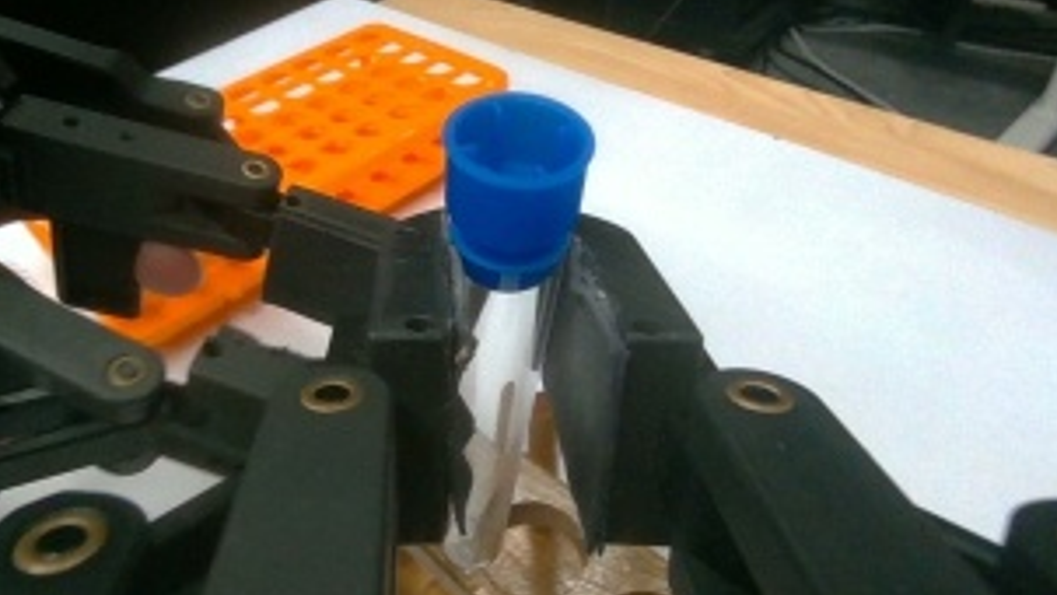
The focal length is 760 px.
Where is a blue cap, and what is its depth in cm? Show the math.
Position in the image: (516, 141)
Edges: (519, 92), (519, 288)
Span in pixels = 288 - 92 = 196 px
Actual span: about 2.0 cm
Depth = focal length * actual span / span in pixels = 760 * 2.0 / 196 = 7.8 cm
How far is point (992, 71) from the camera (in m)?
1.64
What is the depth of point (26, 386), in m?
0.10
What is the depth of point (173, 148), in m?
0.14
